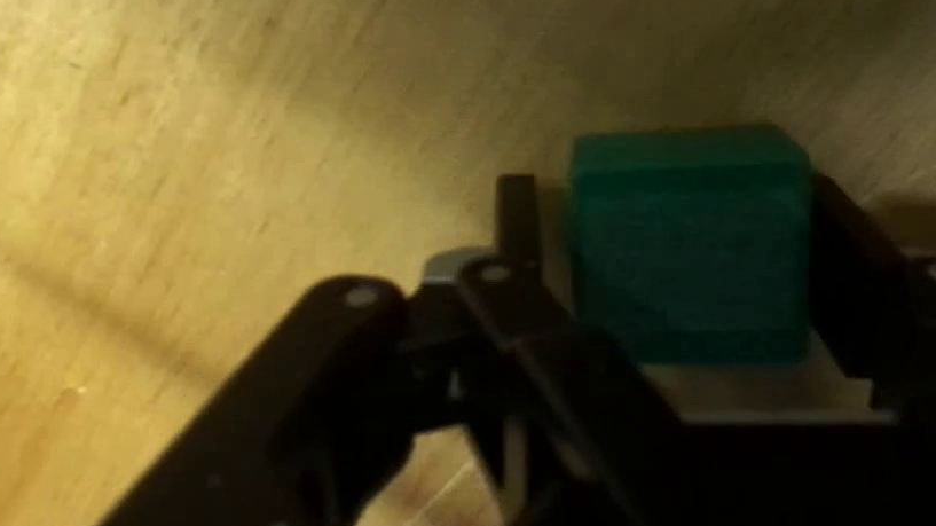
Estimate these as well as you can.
- Would the green block go between two walls 0.82 inches apart?
- No
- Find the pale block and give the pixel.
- I can't spot any pale block.
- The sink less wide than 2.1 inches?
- I'd need a view that shows the sink, and this one doesn't.
